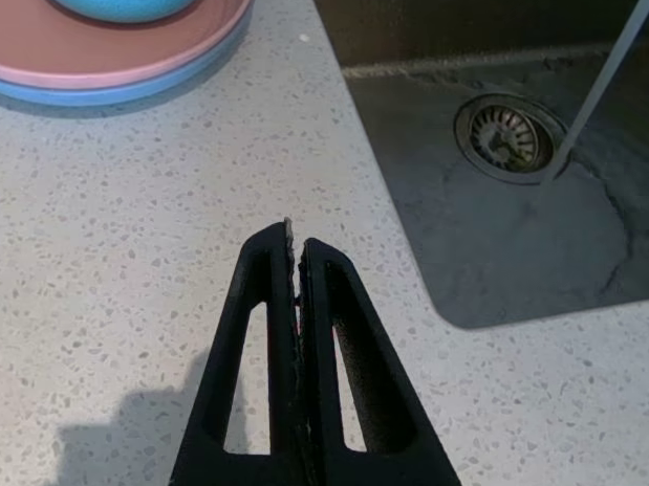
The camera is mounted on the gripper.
[request] Starting from the centre of the picture, which direction leads away from the drain strainer, right or left?
[reply] left
[request] Which side edge, right or left, would the drain strainer leave the frame through if it took the longest horizontal path out?
[reply] left
